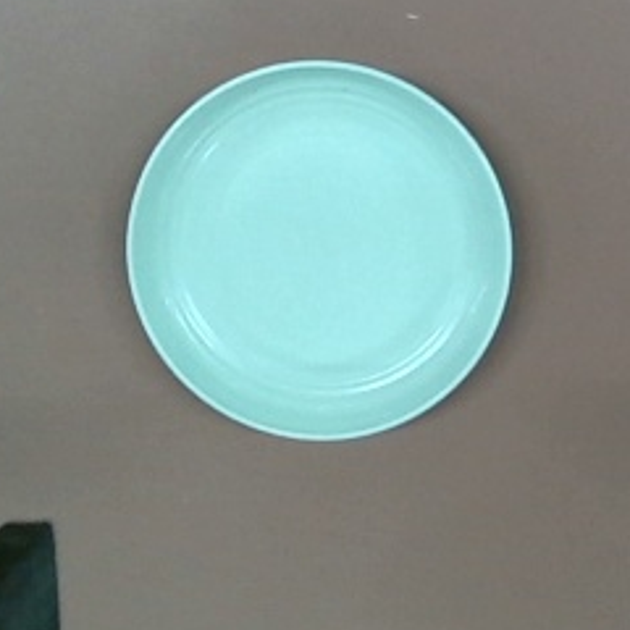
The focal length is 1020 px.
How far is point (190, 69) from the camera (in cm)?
53.6
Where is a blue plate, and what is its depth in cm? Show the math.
Pixel: (316, 219)
Opposite edges: (127, 250), (510, 250)
Size in pixels = 510 − 127 = 383 px
Physical size ≈ 19.8 cm
Depth = focal length × physical size ÷ size in pixels = 1020 × 19.8 ÷ 383 = 52.7 cm
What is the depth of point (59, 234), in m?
0.549
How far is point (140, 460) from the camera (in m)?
0.565
